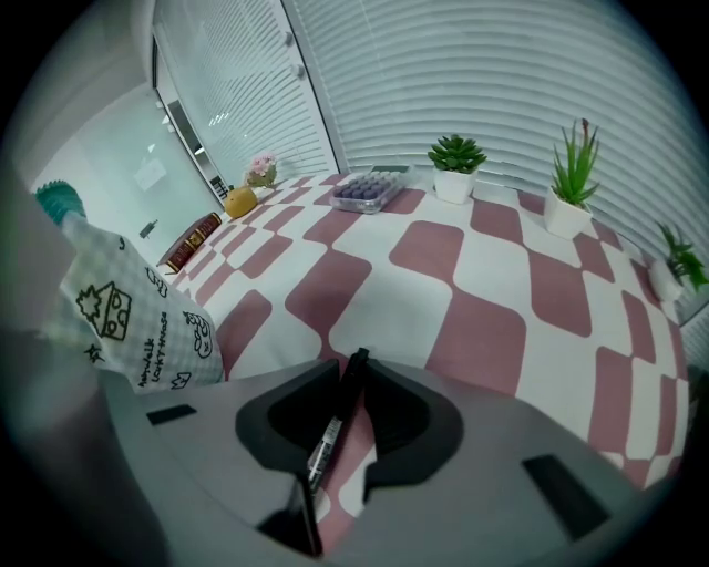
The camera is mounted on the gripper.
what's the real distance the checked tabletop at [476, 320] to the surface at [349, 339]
~9.5 centimetres.
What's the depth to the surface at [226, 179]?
~88.2 centimetres.
